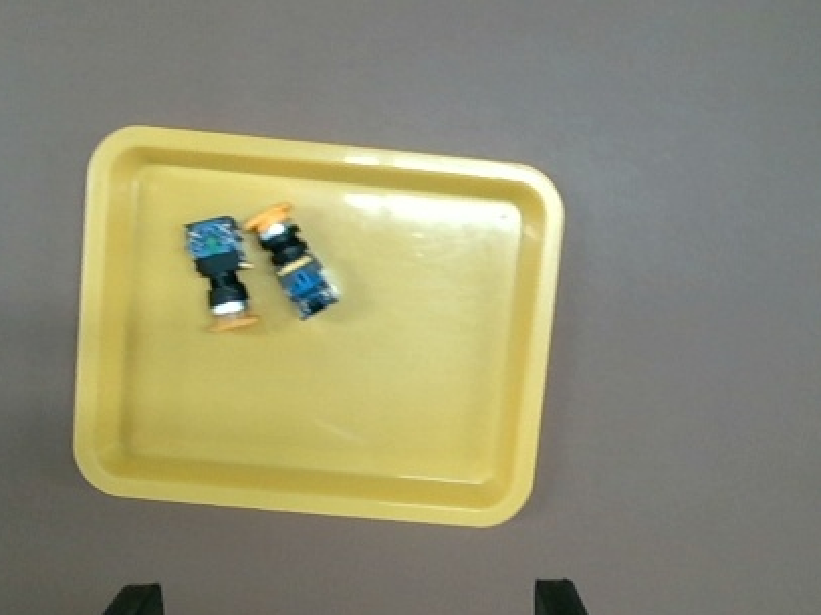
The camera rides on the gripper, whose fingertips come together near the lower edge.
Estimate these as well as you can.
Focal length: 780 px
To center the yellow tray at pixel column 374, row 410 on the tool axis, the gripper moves 4 mm to the left and 56 mm down.
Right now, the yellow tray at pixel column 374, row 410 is 425 mm from the gripper tips.
